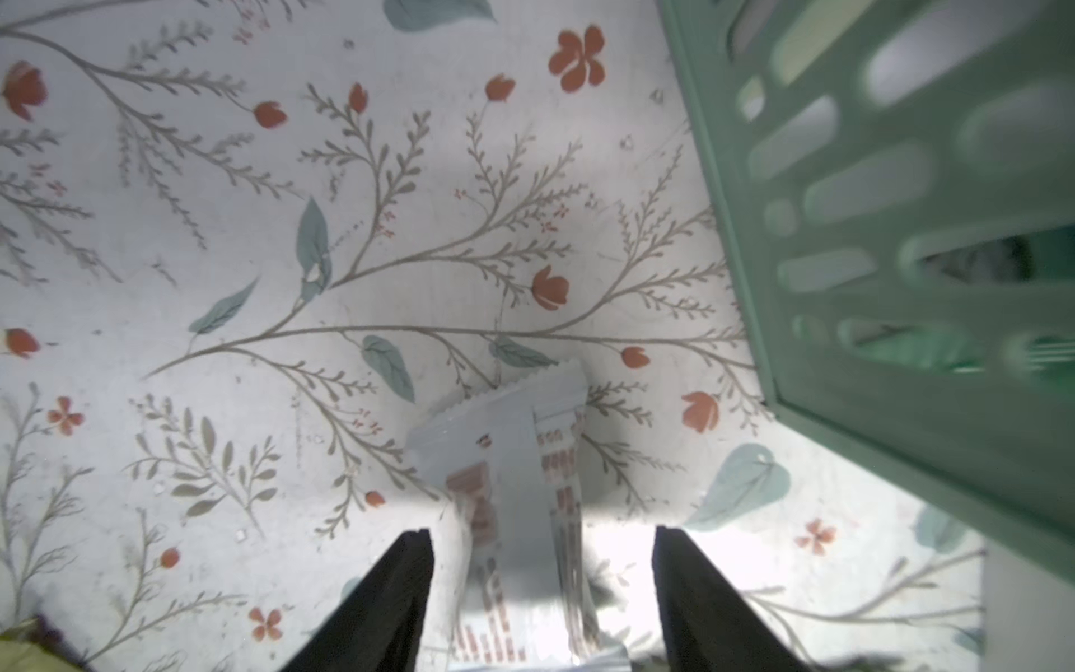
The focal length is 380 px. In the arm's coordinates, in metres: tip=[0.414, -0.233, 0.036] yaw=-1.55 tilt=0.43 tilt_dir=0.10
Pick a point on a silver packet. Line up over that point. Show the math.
Silver packet: at (511, 465)
Going straight down, the gripper lands at: (537, 549)
Gap right in the picture ≈ -0.007 m
Gap up in the picture ≈ 0.020 m
Picture right, in the arm's axes = (cos(yaw), sin(yaw)) = (cos(-1.55), sin(-1.55)) = (0.021, -1.000)
Picture up, in the arm's axes = (-sin(yaw), cos(yaw)) = (1.000, 0.021)
Move = gap right · picture right + gap up · picture up = -0.007 · (0.021, -1.000) + 0.020 · (1.000, 0.021) = (0.020, 0.007) m
Target = tip + move = (0.414, -0.233) + (0.020, 0.007) = (0.434, -0.226) m
Length of the move = √(0.020² + 0.007²) = 0.021 m
Lined up before moving (within 0.02 m)? 0.021 ≥ 0.02, so no
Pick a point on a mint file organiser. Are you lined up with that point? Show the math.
Mint file organiser: at (872, 232)
Going straight down, the gripper lands at: (537, 549)
Gap right in the picture ≈ 0.054 m
Gap up in the picture ≈ 0.067 m
Picture right, in the arm's axes = (cos(yaw), sin(yaw)) = (cos(-1.55), sin(-1.55)) = (0.021, -1.000)
Picture up, in the arm's axes = (-sin(yaw), cos(yaw)) = (1.000, 0.021)
Move = gap right · picture right + gap up · picture up = 0.054 · (0.021, -1.000) + 0.067 · (1.000, 0.021) = (0.068, -0.053) m
Target = tip + move = (0.414, -0.233) + (0.068, -0.053) = (0.482, -0.286) m
Length of the move = √(0.068² + (-0.053)²) = 0.086 m
Lined up (within 0.02 m)? 0.086 ≥ 0.02, so no
